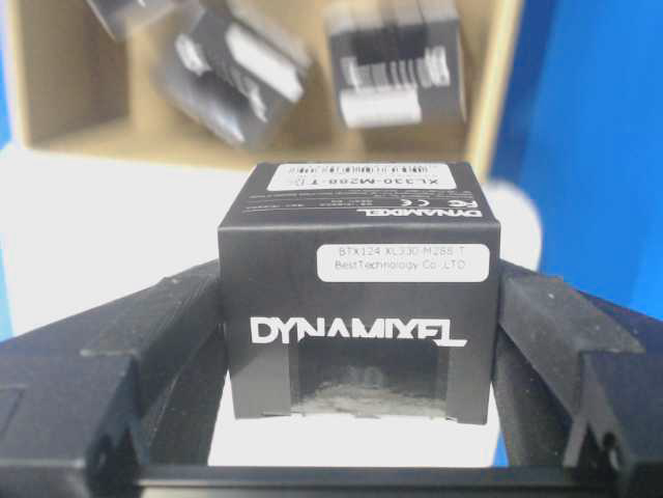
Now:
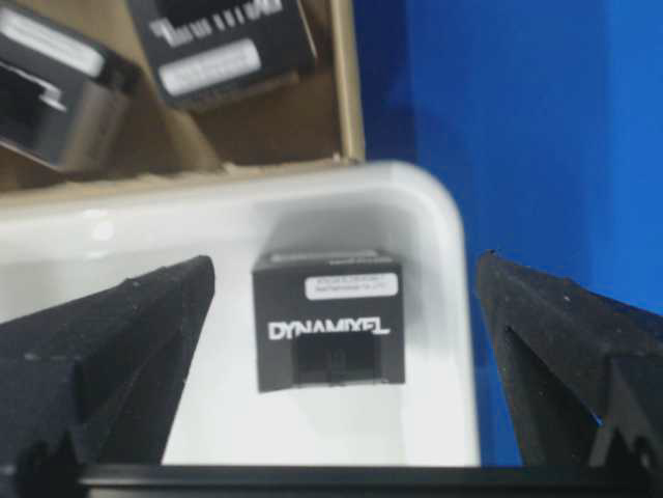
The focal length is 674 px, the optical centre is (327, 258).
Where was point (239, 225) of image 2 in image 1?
hidden
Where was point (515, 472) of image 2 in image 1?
on the gripper
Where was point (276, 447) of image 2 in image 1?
hidden
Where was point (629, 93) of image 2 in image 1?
out of view
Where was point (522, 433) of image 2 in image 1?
on the gripper
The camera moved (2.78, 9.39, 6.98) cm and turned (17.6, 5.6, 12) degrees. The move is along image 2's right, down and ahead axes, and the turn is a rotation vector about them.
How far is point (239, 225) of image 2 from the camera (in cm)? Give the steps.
Same point in image 1: hidden, so can't triangulate
Depth ≈ 29.3 cm
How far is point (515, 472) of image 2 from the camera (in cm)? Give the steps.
Same point in image 1: it moves with the camera, so can't triangulate
Depth ≈ 7.5 cm
